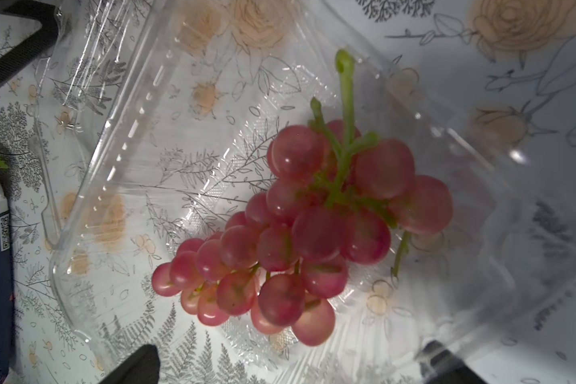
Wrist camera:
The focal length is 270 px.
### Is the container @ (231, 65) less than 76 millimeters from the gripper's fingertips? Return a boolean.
False

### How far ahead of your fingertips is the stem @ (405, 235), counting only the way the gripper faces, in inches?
1.6 inches.

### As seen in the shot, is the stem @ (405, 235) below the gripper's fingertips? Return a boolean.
False.

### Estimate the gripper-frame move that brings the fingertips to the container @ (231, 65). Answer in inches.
Left: 1.2 inches, up: 3.4 inches and forward: 3.9 inches.

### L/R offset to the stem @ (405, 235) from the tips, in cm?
Right: 5.2 centimeters.

